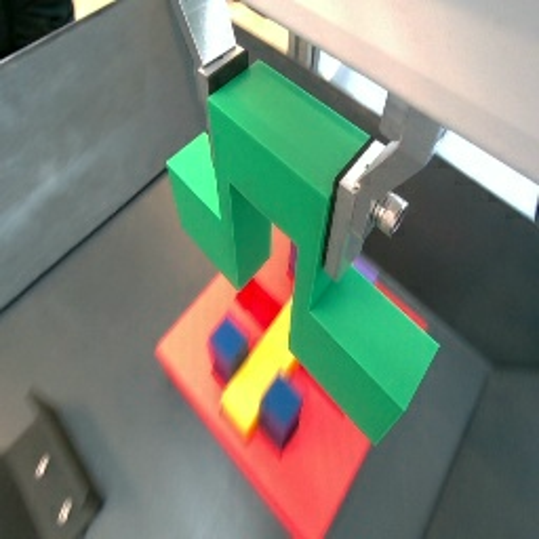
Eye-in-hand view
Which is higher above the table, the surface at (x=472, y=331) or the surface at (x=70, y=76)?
surface at (x=70, y=76)
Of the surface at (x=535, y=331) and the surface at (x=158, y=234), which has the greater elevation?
surface at (x=535, y=331)
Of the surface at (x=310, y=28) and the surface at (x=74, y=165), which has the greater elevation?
surface at (x=310, y=28)
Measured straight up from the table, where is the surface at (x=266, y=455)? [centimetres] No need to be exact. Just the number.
5
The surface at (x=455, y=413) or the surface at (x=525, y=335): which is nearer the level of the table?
surface at (x=455, y=413)
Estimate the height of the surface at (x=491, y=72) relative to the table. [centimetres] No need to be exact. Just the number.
38
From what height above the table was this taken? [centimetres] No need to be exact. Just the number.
41
